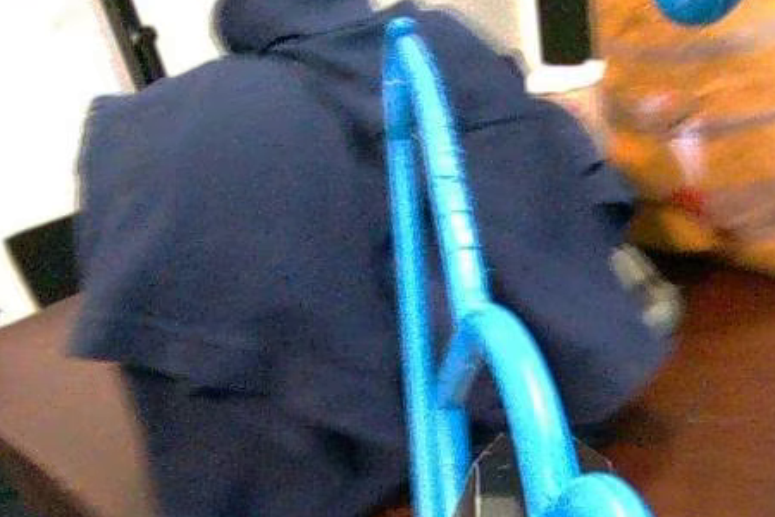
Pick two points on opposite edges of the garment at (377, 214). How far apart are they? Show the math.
Actual size ~ 27.4 cm
Edges: (74, 350), (578, 126)
Size in the image = sqrt((578 - 74)**2 + (350 - 126)**2) = 552 px
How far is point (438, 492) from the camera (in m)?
0.14
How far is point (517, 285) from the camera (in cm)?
30.3
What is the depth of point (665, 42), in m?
0.42
